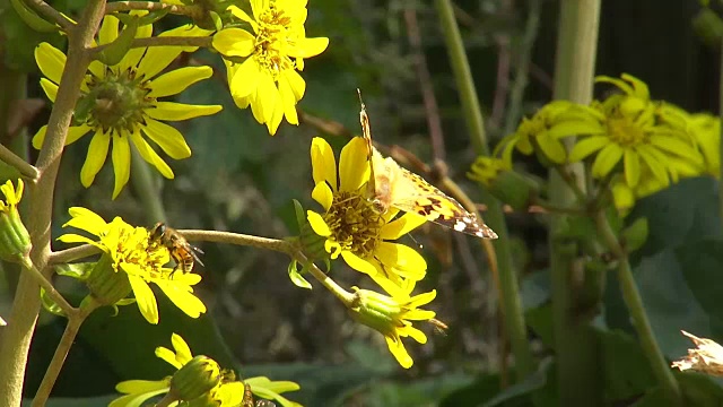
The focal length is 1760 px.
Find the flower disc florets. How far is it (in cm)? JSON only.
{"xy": [116, 101], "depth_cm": 40.6}
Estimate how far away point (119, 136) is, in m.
0.41
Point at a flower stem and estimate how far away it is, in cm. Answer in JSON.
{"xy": [238, 240], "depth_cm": 38.6}
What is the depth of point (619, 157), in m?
0.53
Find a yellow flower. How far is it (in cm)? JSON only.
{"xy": [128, 102], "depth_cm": 40.9}
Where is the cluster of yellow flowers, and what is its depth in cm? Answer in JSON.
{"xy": [618, 141], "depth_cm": 53.8}
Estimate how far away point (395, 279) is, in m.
0.41
